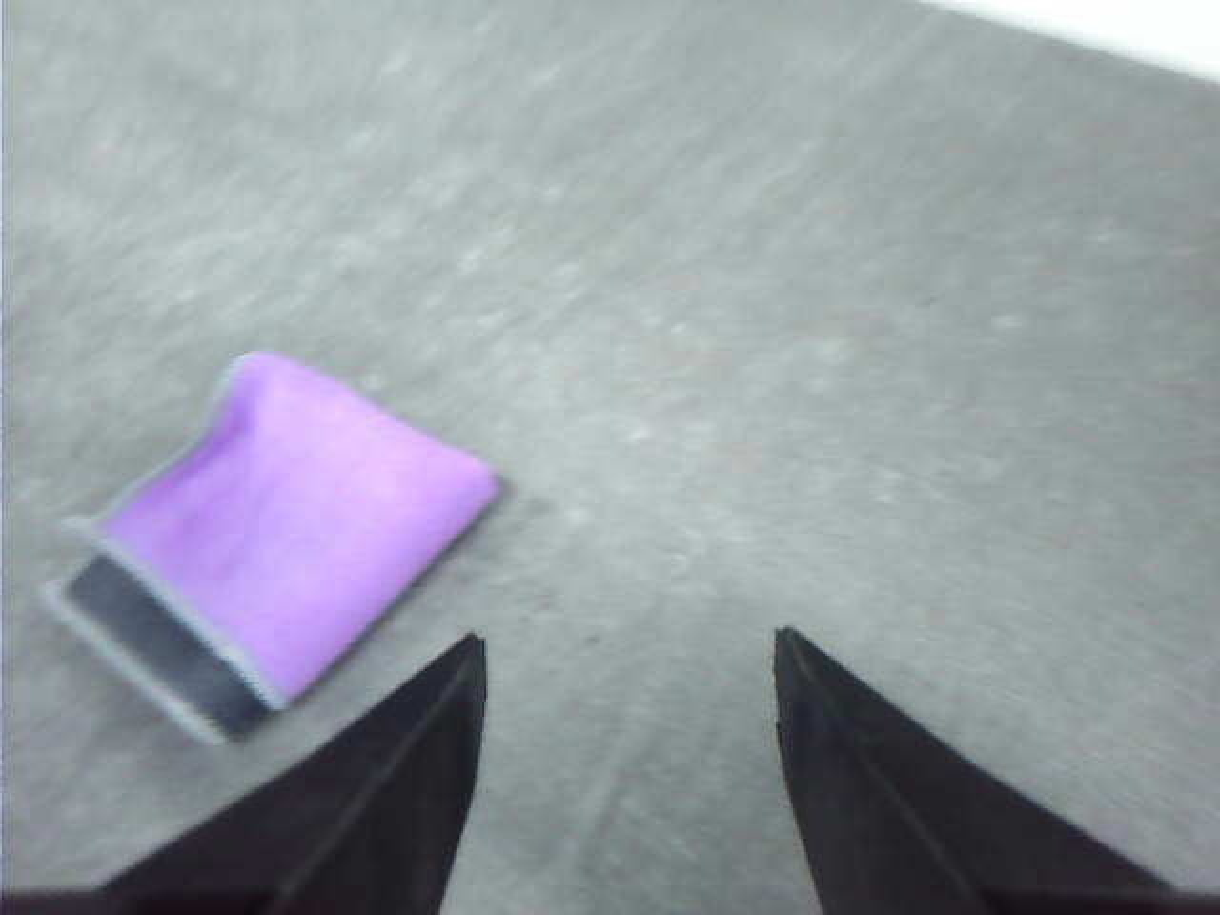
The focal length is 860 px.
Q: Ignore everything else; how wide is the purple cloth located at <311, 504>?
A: Around 10.8 cm
